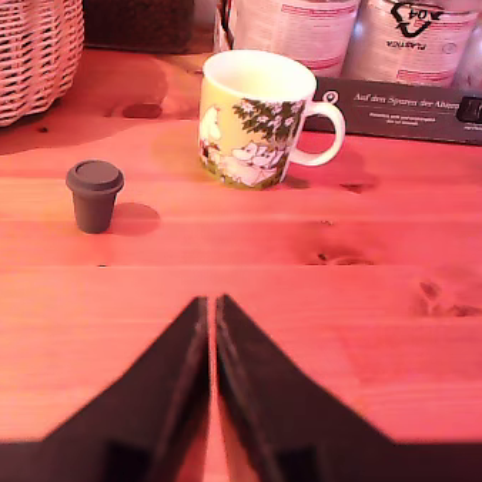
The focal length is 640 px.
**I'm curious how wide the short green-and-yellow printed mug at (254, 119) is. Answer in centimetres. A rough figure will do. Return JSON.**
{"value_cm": 10}

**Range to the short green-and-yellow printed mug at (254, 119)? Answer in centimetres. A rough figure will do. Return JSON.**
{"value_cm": 44}

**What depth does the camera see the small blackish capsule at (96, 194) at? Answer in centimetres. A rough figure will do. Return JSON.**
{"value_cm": 39}

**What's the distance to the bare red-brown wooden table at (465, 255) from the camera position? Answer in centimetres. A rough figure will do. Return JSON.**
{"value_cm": 44}

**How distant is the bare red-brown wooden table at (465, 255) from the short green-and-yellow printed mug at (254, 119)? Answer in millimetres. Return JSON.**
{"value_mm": 173}

